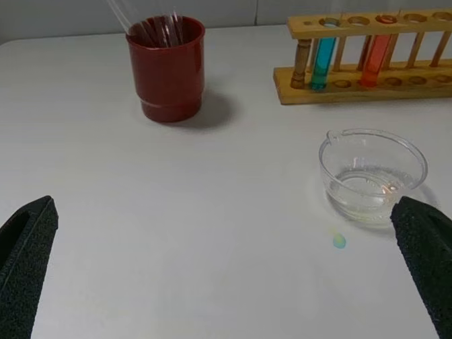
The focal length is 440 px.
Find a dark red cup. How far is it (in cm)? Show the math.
Location: (168, 67)
Endpoints: (134, 77), (202, 65)
Apparent size = sqrt((202 - 134)^2 + (77 - 65)^2) = 69 px
Physical size: about 7.3 cm
Distance = focal length * physical size / apparent size = 440 * 7.3 / 69 = 46.6 cm
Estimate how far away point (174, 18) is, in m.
0.468
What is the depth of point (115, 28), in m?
0.656
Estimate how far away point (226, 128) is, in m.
0.473
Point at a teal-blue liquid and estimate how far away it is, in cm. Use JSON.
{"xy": [326, 42], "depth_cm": 45.8}
